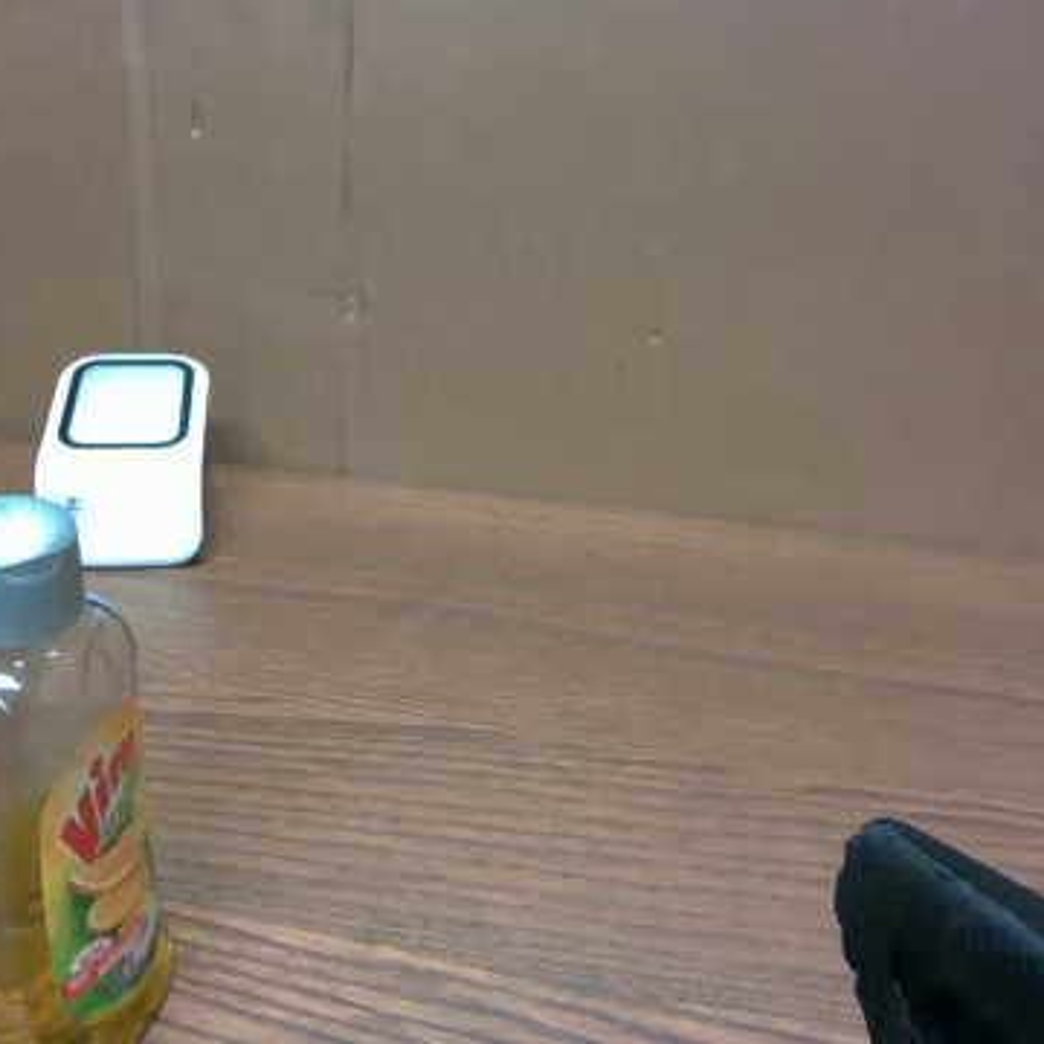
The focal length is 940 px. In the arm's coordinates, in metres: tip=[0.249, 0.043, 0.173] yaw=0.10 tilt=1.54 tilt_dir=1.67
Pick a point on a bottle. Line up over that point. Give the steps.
Bottle: pixel (30, 685)
Where the gripper would land: below the image
Offset right in the image ≈ -0.080 m
Offset up in the image ≈ 0.104 m
Image right, in the arm's axes = (cos(yaw), sin(yaw)) = (cos(0.10), sin(0.10)) = (0.995, 0.100)
Image up, in the arm's axes = (-sin(yaw), cos(yaw)) = (-0.100, 0.995)
Move = offset right × image right + offset up × image up = -0.080 × (0.995, 0.100) + 0.104 × (-0.100, 0.995) = (-0.090, 0.095) m
Goal = tip + move = (0.249, 0.043) + (-0.090, 0.095) = (0.159, 0.138) m
Length of the move = √((-0.090)² + 0.095²) = 0.131 m
Lined up already (within 0.02 m)? 0.131 ≥ 0.02, so no
